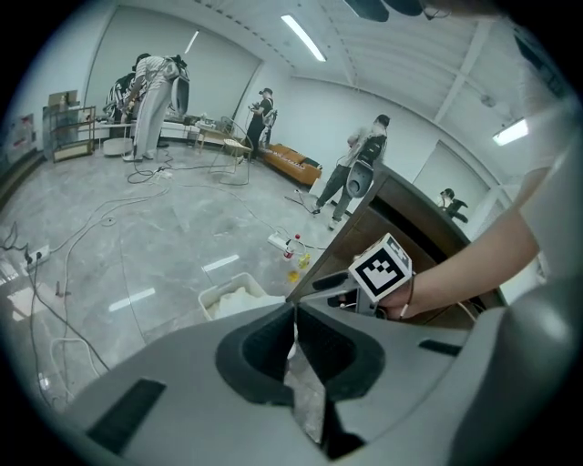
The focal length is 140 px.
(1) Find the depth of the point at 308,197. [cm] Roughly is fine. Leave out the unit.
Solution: 259
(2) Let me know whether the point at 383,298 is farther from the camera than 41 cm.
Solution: Nope.
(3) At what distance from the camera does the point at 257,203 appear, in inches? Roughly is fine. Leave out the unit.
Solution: 60
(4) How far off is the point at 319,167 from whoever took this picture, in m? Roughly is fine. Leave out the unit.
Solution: 3.04
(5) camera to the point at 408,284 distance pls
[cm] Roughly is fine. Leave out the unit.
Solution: 17
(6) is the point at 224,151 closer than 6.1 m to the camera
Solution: Yep.
